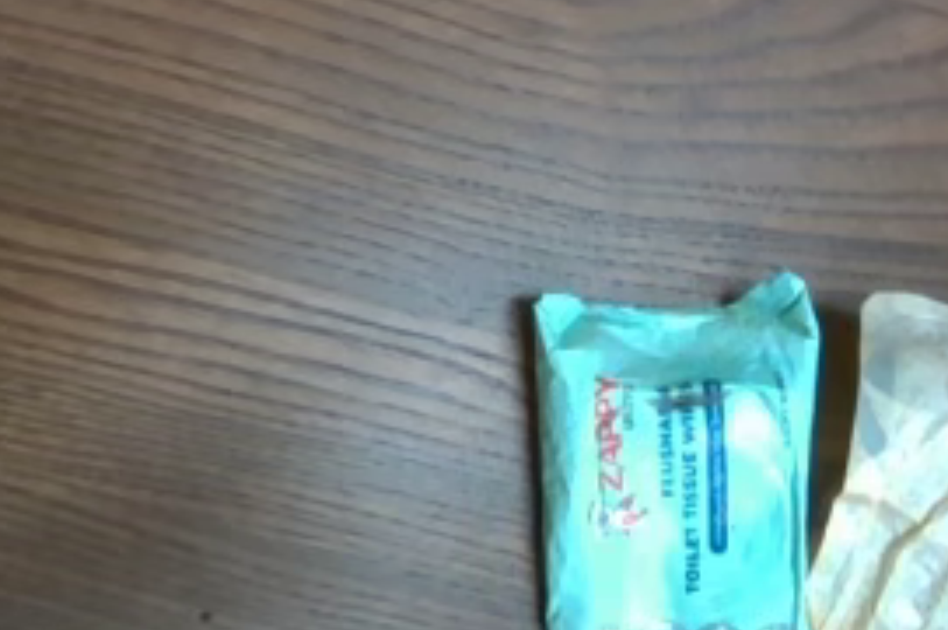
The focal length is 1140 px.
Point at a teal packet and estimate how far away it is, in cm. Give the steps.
Pixel: (673, 386)
Opposite edges: (549, 515), (807, 503)
Apparent span = √((807 − 549)² + (515 − 503)²) = 258 px
Real span ≈ 6.9 cm
Distance from the camera = focal length × real span ÷ apparent span = 1140 × 6.9 ÷ 258 = 30.5 cm
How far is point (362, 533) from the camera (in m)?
0.326
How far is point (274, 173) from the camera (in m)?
0.314
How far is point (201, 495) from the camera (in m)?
0.320
